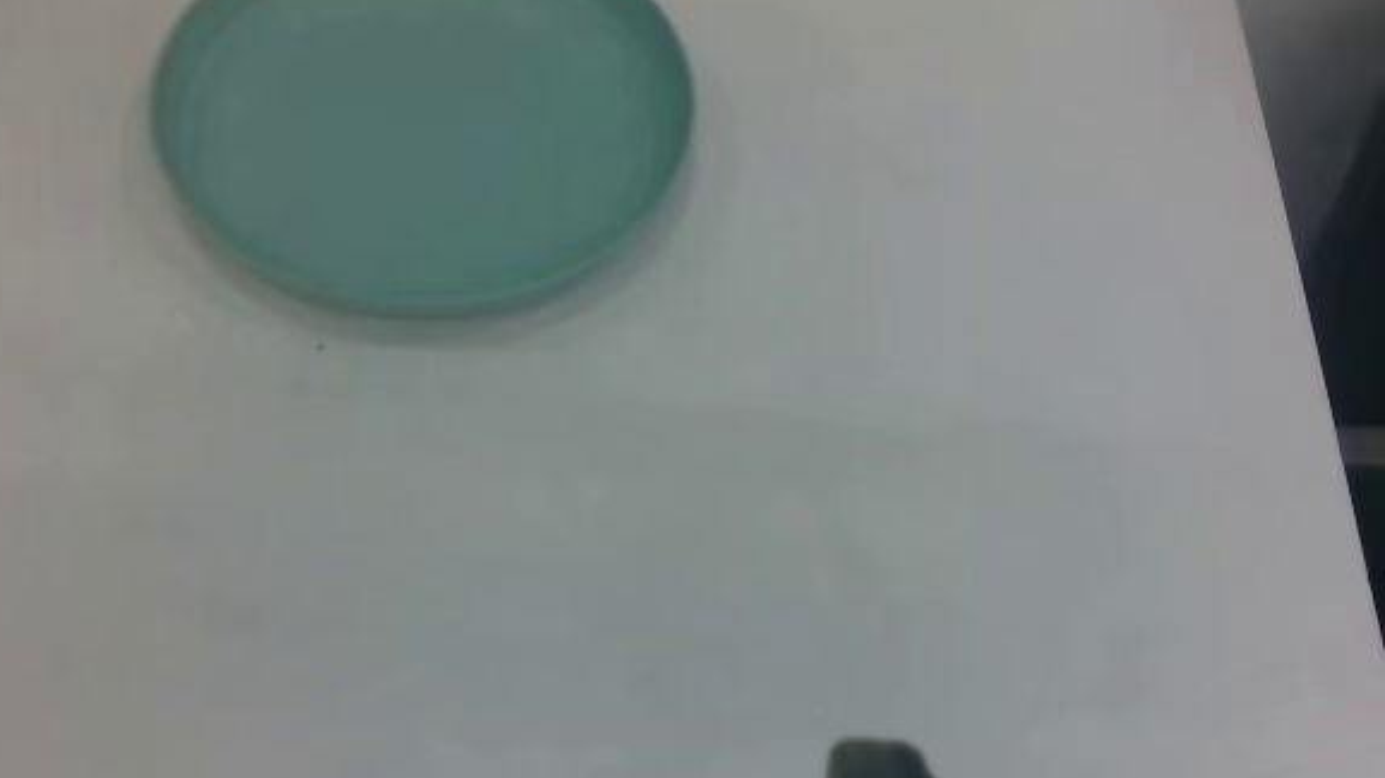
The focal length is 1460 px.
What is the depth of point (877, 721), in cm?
46.0
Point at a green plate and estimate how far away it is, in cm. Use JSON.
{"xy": [421, 111], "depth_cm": 58.0}
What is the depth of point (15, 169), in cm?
56.0
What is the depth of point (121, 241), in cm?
54.5
